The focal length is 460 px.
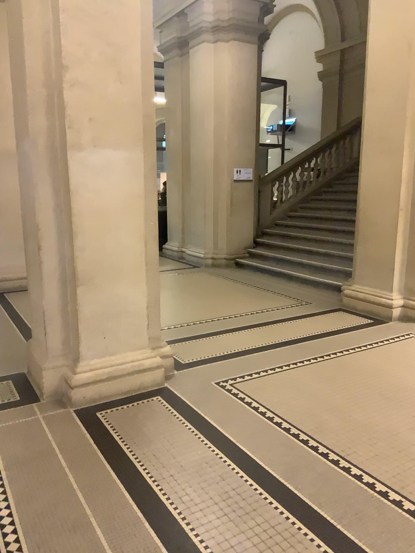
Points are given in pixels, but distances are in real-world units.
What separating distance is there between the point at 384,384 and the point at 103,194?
2.49 meters

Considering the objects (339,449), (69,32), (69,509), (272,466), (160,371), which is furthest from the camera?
(160,371)

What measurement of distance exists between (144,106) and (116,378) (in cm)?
195

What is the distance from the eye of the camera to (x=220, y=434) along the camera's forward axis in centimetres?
281

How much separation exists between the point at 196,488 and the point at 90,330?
1.40m

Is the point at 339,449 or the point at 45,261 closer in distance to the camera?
the point at 339,449

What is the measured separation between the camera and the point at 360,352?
4164 millimetres

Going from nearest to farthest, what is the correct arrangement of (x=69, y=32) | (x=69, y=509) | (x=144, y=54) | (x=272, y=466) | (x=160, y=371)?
(x=69, y=509) → (x=272, y=466) → (x=69, y=32) → (x=144, y=54) → (x=160, y=371)

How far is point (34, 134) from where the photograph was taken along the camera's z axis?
311 centimetres

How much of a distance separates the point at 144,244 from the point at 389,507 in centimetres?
224

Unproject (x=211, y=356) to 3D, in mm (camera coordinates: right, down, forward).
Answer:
(46, 761, 4074)

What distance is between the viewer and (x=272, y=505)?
2.19 metres

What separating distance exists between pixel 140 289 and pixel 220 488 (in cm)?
156

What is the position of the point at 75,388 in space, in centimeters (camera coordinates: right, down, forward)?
(-91, 82, 320)

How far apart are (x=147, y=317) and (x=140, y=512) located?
5.29 feet

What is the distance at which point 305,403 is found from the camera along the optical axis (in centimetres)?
319

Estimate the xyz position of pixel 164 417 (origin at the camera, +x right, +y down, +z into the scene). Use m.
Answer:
(-0.28, 0.96, 3.02)

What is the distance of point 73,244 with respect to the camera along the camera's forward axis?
3.10m

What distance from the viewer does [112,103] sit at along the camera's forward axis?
3094 mm

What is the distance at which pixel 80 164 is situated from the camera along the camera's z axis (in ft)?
9.96

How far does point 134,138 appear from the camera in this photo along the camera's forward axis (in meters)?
3.22

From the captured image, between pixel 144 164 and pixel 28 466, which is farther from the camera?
pixel 144 164
